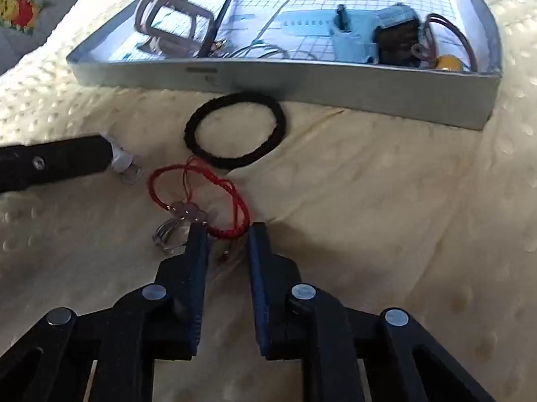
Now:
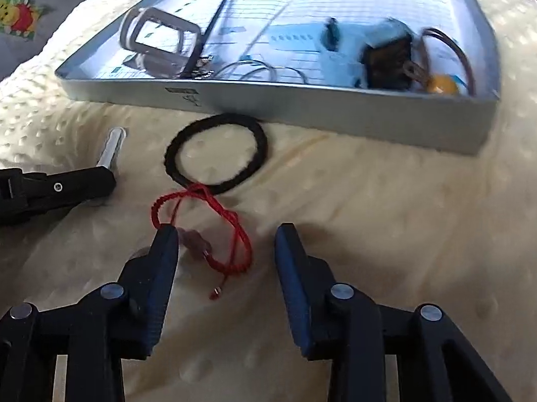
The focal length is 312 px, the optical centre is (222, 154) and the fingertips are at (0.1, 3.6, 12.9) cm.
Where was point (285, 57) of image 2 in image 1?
[297, 41]
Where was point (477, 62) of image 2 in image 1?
[479, 46]
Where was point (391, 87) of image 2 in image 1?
[402, 64]
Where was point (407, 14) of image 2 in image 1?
[411, 3]
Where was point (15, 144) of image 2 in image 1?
[26, 129]
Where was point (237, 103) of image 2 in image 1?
[254, 82]
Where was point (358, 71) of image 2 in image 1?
[371, 50]
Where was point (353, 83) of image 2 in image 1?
[366, 61]
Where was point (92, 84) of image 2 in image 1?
[106, 68]
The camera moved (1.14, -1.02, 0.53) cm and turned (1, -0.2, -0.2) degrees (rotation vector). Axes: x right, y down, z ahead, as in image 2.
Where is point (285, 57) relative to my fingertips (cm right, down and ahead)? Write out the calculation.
In image 1: (297, 41)
Lens distortion: too large to triangulate
Depth: about 20.8 cm
Right of the camera: about 4.5 cm
Down from the camera: about -6.8 cm
Offset = (right, down, depth) - fingertips = (4.5, -6.8, 20.8) - (0.1, 3.6, 12.9) = (4.4, -10.4, 7.9) cm
Between the fingers? no
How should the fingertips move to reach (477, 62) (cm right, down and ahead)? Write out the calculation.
In image 1: (479, 46)
Lens distortion: too large to triangulate
Depth: about 13.2 cm
Right of the camera: about 15.1 cm
Down from the camera: about -5.5 cm
Offset = (right, down, depth) - fingertips = (15.1, -5.5, 13.2) - (0.1, 3.6, 12.9) = (15.0, -9.1, 0.3) cm
Between the fingers? no
